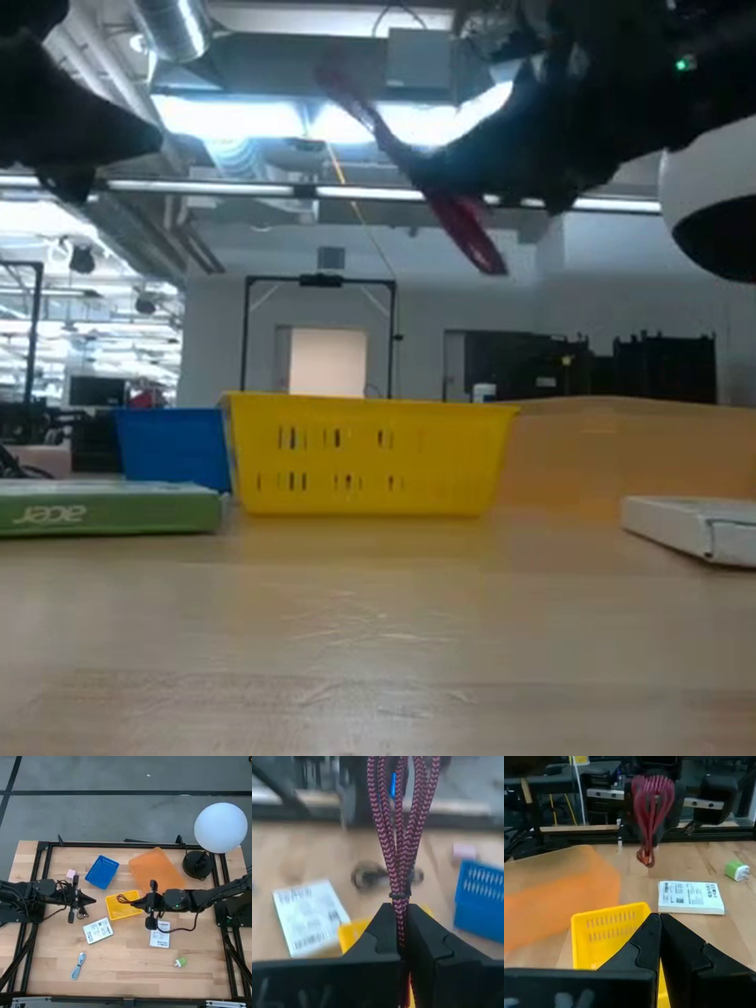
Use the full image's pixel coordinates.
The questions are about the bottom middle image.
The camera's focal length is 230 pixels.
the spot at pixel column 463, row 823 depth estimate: 567 mm
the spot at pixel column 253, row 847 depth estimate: 440 mm
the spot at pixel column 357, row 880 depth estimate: 384 mm
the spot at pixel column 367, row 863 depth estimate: 432 mm
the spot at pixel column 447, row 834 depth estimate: 547 mm
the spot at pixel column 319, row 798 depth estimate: 610 mm
